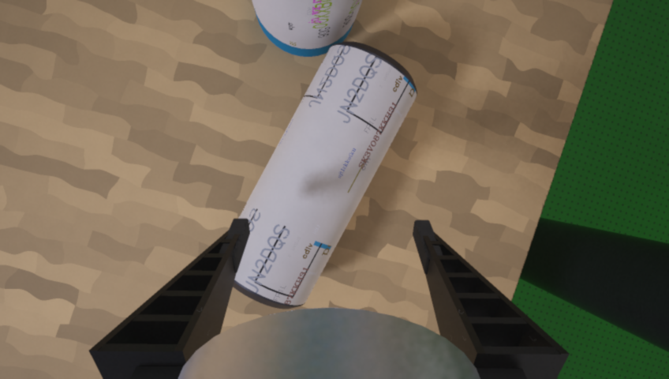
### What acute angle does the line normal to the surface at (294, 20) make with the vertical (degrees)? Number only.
90

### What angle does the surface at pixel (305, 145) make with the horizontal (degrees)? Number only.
30

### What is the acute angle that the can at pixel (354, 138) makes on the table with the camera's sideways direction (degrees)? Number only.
62

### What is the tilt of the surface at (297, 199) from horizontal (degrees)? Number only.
9

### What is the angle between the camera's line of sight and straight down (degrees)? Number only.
7

